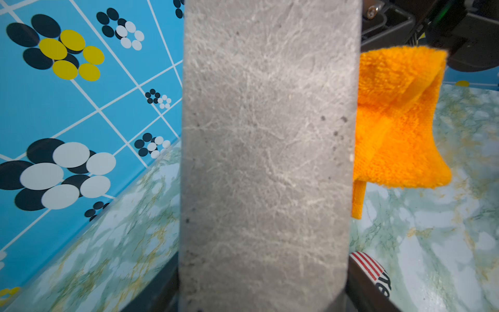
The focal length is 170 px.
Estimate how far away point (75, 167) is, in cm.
40.7
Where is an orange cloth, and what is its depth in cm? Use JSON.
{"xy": [399, 159], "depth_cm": 9.1}
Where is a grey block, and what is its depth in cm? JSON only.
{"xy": [271, 60], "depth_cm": 5.9}
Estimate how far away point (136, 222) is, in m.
0.398
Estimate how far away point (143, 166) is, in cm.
52.7
